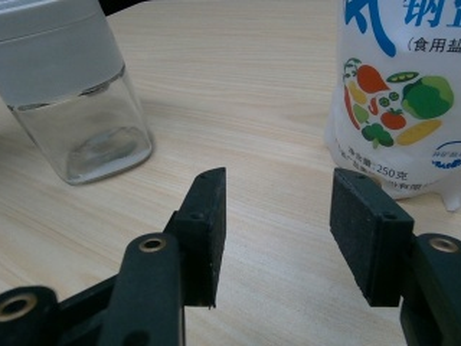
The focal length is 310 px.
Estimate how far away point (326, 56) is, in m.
0.338
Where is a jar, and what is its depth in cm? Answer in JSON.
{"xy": [62, 92], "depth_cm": 18.0}
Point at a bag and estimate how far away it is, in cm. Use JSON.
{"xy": [431, 92], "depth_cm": 12.6}
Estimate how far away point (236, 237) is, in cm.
17.6
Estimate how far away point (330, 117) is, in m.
0.206
